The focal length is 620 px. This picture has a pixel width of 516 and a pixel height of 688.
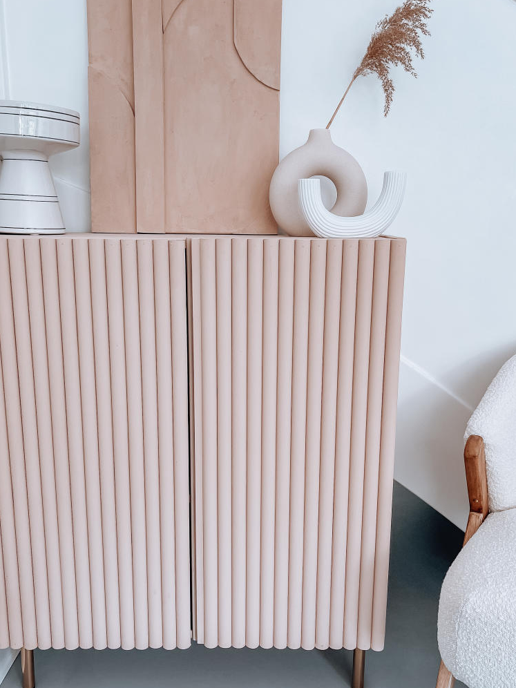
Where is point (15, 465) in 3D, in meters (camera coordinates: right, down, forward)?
(-0.46, 0.23, 1.18)

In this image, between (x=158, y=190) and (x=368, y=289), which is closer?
(x=368, y=289)

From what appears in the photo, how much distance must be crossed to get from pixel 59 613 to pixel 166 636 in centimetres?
22

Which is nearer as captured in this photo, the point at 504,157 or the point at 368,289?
the point at 368,289

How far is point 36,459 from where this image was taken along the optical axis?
118cm

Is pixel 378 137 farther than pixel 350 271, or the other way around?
pixel 378 137

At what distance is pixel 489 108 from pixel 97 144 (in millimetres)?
834

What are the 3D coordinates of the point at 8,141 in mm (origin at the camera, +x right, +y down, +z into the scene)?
(-458, -371, 1157)

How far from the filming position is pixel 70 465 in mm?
1186

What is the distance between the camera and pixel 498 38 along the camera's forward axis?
4.30 feet

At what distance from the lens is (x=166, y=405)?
1174 mm

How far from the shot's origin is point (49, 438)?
1.18m

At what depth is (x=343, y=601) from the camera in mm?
1246

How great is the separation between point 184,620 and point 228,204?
0.88 m

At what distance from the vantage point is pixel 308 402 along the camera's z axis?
3.86 feet

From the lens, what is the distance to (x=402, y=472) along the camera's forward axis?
150 cm

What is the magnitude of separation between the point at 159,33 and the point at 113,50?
102 mm

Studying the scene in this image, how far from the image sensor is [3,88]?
4.39 ft

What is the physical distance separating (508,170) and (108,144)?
2.83ft

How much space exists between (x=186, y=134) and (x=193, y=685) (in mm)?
1189

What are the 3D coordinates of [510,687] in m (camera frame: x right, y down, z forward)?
(0.40, 0.54, 0.96)
